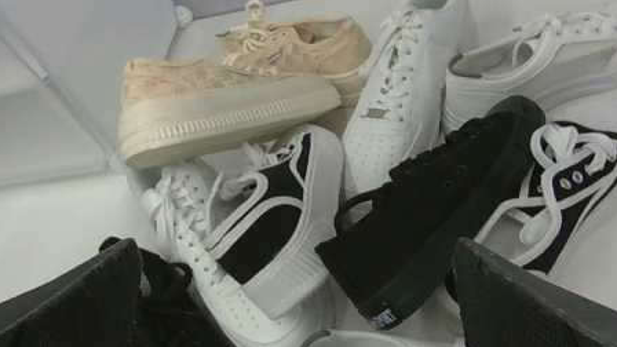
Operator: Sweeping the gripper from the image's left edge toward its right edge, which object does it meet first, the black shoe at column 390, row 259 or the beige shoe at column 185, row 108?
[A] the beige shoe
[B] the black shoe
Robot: [A] the beige shoe
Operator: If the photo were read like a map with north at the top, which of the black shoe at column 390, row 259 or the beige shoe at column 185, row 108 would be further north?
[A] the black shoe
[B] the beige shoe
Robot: [B] the beige shoe
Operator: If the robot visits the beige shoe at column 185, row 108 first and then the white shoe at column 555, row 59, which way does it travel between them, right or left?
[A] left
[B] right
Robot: [B] right
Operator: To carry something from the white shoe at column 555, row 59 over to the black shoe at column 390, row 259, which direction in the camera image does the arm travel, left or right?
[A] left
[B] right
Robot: [A] left
